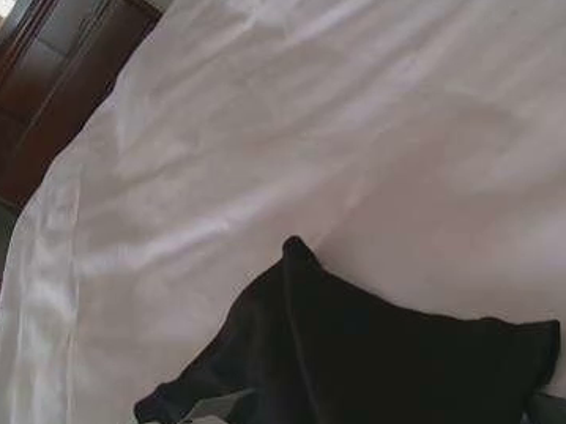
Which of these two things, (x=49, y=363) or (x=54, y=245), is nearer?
(x=49, y=363)

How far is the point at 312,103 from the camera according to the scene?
49.4 centimetres

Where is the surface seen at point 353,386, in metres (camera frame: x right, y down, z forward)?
(0.031, 0.078, 0.267)

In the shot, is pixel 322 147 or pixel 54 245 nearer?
pixel 322 147

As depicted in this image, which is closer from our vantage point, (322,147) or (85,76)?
(322,147)

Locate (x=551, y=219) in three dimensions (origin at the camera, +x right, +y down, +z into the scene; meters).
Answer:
(0.105, 0.003, 0.232)

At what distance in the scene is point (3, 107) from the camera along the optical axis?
9.325 ft

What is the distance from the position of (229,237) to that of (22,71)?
260.9 cm

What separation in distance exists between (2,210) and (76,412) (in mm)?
2948

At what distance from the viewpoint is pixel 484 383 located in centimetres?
21.6

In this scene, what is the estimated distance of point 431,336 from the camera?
0.823 ft

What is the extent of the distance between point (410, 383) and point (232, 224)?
27.2 cm

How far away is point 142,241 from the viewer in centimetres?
64.9

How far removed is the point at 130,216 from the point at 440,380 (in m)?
0.553

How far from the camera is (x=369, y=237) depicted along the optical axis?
1.089 feet

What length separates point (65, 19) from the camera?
9.068ft

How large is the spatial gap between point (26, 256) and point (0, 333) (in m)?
0.230

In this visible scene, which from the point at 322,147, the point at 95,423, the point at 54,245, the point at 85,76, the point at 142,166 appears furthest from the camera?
the point at 85,76

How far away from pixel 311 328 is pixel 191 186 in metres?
0.320

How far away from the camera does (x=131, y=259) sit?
2.121ft

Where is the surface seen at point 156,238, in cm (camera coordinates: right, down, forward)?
(-12.0, 2.7, 61.6)

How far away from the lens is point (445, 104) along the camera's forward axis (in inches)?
13.37

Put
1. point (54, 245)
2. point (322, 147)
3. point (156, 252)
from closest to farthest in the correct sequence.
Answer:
point (322, 147)
point (156, 252)
point (54, 245)
